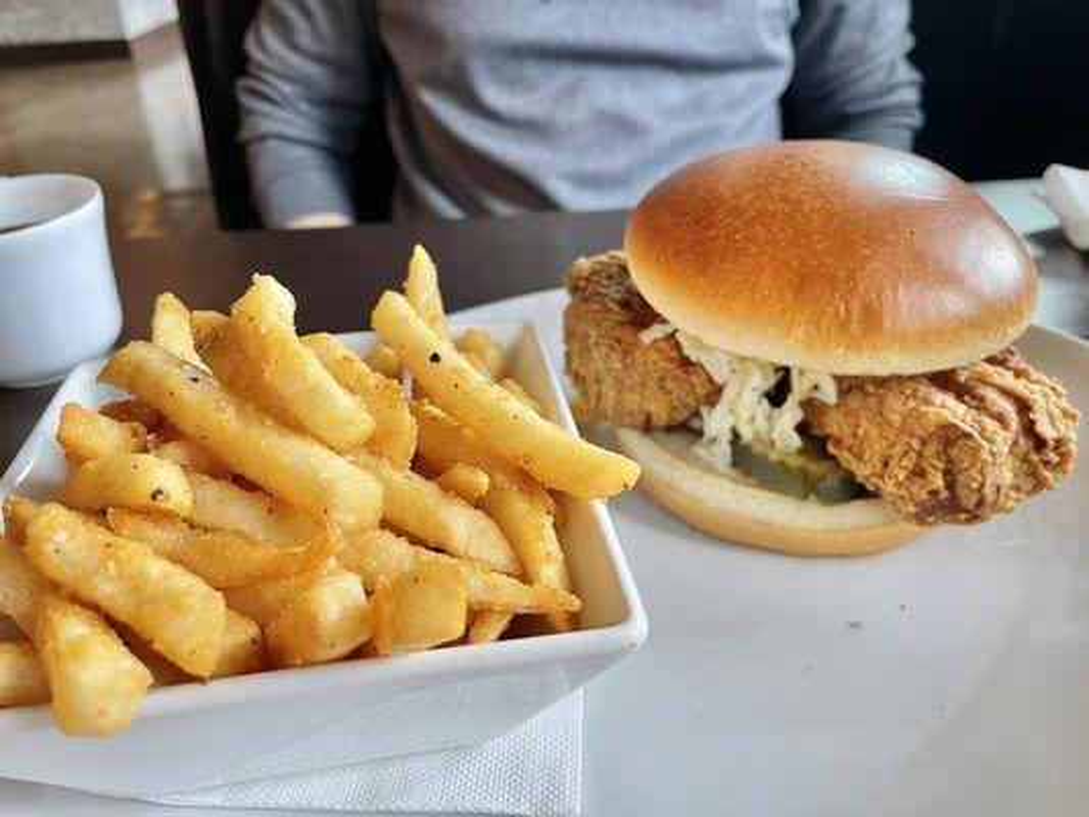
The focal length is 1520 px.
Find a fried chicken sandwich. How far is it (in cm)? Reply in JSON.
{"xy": [818, 350], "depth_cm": 39.4}
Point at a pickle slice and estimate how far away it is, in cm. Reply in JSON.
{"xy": [797, 472], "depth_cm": 41.9}
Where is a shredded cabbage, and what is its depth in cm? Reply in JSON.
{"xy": [746, 399], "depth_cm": 42.1}
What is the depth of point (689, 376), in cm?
42.9
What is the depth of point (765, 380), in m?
0.42
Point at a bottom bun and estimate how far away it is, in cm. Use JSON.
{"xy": [756, 503], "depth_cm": 41.5}
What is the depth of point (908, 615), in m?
0.39
